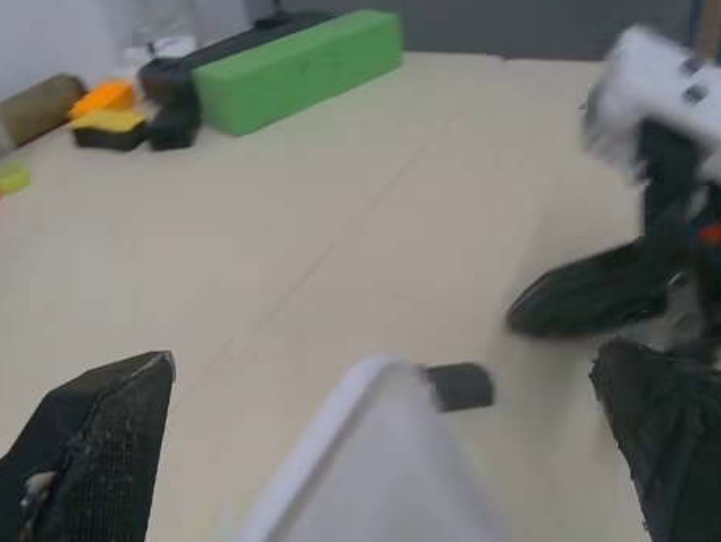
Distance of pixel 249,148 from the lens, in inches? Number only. 21.5
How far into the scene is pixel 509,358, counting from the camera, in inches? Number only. 11.3
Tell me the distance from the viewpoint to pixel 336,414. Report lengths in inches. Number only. 5.7
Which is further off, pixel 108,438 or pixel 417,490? pixel 417,490
